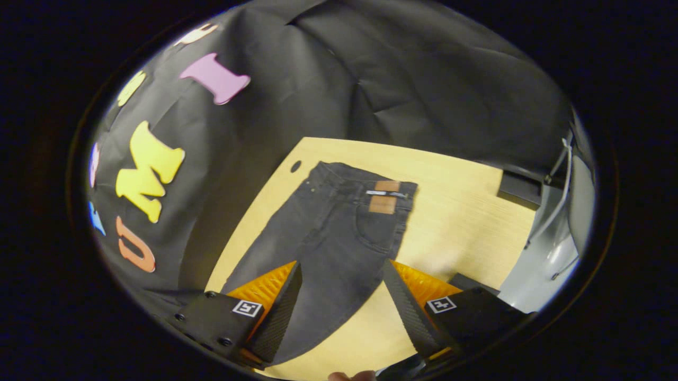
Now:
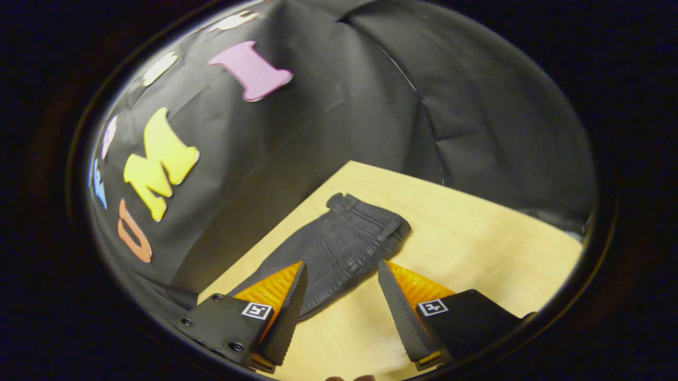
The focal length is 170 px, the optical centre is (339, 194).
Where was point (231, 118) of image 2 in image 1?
[207, 119]
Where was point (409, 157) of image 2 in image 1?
[350, 128]
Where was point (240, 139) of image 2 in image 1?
[217, 134]
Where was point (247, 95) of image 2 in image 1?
[216, 100]
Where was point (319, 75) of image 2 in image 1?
[271, 75]
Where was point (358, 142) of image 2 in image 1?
[307, 122]
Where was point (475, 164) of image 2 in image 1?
[411, 127]
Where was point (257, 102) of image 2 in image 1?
[225, 104]
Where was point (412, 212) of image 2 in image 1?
[347, 162]
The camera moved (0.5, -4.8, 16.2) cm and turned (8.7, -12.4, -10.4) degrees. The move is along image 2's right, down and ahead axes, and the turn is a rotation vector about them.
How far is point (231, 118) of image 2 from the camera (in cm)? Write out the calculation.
Same point in image 1: (207, 119)
Lens distortion: too large to triangulate
Depth by eye ≈ 36.1 cm
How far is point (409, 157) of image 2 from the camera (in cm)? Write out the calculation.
Same point in image 1: (350, 128)
Lens distortion: too large to triangulate
Depth by eye ≈ 58.7 cm
